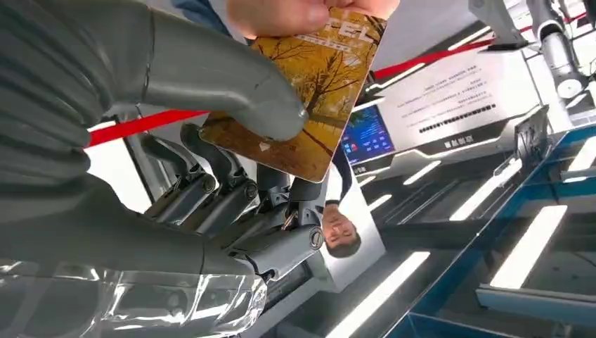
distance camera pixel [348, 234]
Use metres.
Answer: Roughly 1.479 metres from the viewpoint.
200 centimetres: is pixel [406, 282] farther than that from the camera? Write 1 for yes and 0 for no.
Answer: 1
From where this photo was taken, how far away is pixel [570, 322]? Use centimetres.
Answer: Roughly 191.0 centimetres from the viewpoint.
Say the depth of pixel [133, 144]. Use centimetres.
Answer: I'd estimate 293.1 centimetres.
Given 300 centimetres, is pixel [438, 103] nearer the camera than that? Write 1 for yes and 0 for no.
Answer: 0
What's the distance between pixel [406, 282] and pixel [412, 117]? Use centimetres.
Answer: It's about 394.0 centimetres.
